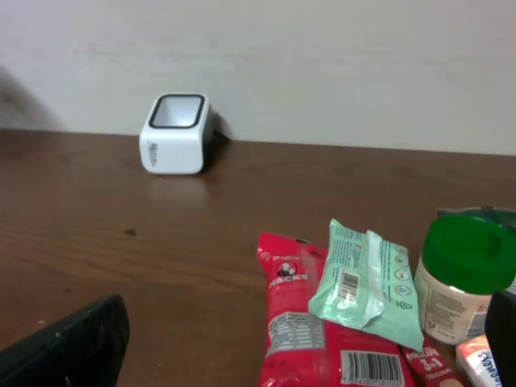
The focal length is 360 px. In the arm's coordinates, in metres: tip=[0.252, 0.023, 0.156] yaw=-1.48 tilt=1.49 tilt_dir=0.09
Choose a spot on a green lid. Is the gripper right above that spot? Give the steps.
Green lid: pixel (472, 250)
Spot straight below the gripper: below the image
Offset right in the image ≈ 0.119 m
Offset up in the image ≈ 0.134 m
Image right, in the arm's axes = (cos(yaw), sin(yaw)) = (cos(-1.48), sin(-1.48)) = (0.091, -0.996)
Image up, in the arm's axes = (-sin(yaw), cos(yaw)) = (0.996, 0.091)
Move = offset right × image right + offset up × image up = 0.119 × (0.091, -0.996) + 0.134 × (0.996, 0.091) = (0.144, -0.106) m
Target = tip + move = (0.252, 0.023) + (0.144, -0.106) = (0.396, -0.083) m
Length of the move = √(0.144² + (-0.106)²) = 0.179 m
Lined up (within 0.02 m)? 0.179 ≥ 0.02, so no
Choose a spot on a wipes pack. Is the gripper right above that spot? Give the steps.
Wipes pack: pixel (365, 299)
Spot straight below the gripper: below the image
Offset right in the image ≈ 0.043 m
Offset up in the image ≈ 0.119 m
Image right, in the arm's axes = (cos(yaw), sin(yaw)) = (cos(-1.48), sin(-1.48)) = (0.091, -0.996)
Image up, in the arm's axes = (-sin(yaw), cos(yaw)) = (0.996, 0.091)
Move = offset right × image right + offset up × image up = 0.043 × (0.091, -0.996) + 0.119 × (0.996, 0.091) = (0.122, -0.032) m
Target = tip + move = (0.252, 0.023) + (0.122, -0.032) = (0.374, -0.009) m
Length of the move = √(0.122² + (-0.032)²) = 0.126 m
Lined up (within 0.02 m)? 0.126 ≥ 0.02, so no
